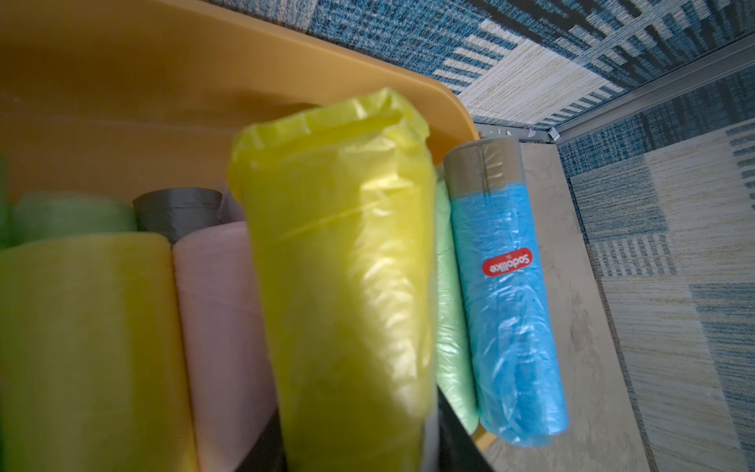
(1) How far do the fingertips need to slide left or right to match up with the pink roll at pixel (234, 402) in cm? Count right as positive.
Solution: -4.3
(2) Tell me the distance from the camera to the blue roll at pixel (515, 361). (Unit: cm)
Solution: 13.4
(3) From the camera, how far is the green roll at pixel (454, 358) in cm?
Solution: 14.4
(4) Work out how far the gripper fingertips are from the yellow roll at pixel (98, 413). (Unit: cm)
Solution: 7.6
(5) Which way, and how far, should the hand shift sideways to be centered on the green roll at pixel (454, 358) in cm? Positive means right.
Solution: 4.9
(6) Do you need to move left to be aligned with the blue roll at pixel (515, 361)? Reply YES or NO.
Solution: NO
